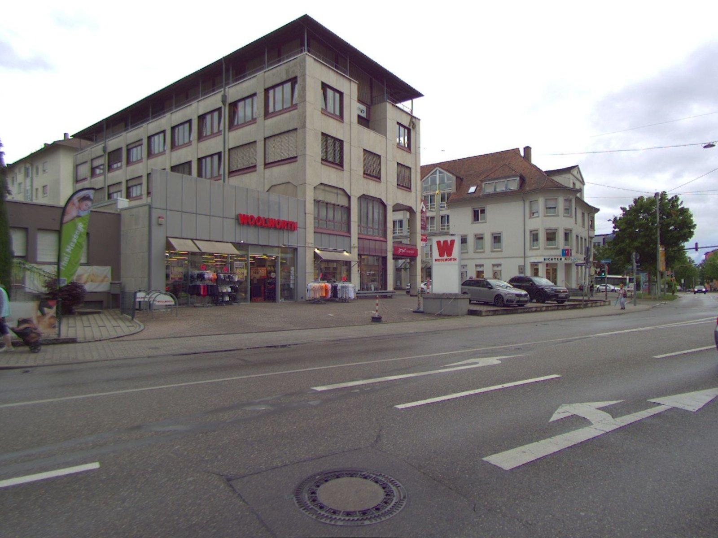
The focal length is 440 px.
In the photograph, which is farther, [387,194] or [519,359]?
[387,194]

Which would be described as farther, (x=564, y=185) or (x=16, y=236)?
(x=564, y=185)

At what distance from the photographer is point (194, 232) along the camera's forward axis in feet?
65.7

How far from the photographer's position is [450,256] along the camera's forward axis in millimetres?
20797

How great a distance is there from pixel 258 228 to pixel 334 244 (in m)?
6.04

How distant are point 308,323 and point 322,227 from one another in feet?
40.6

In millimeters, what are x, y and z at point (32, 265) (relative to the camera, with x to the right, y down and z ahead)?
(-12198, -141, 16428)

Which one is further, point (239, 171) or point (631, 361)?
point (239, 171)

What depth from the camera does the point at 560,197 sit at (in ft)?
158

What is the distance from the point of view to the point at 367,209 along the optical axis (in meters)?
31.4

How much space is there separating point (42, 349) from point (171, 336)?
9.38 feet

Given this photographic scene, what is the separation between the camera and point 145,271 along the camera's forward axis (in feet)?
60.1

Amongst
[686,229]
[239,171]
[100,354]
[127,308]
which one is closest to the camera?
[100,354]

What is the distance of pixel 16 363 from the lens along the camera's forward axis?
8502 mm

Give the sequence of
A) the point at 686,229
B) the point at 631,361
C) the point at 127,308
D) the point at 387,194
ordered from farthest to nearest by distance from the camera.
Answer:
the point at 686,229 > the point at 387,194 > the point at 127,308 > the point at 631,361

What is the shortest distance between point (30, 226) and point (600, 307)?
90.0 feet

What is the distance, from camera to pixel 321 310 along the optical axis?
19.2 meters

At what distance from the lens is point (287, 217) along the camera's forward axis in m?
24.4

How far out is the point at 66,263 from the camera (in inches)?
435

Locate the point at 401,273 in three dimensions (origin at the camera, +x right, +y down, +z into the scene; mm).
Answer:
(5853, 636, 61052)

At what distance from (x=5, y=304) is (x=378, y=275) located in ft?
80.9

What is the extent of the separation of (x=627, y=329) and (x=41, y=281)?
20883mm

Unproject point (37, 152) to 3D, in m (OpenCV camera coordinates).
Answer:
(-44.27, -15.35, 60.43)
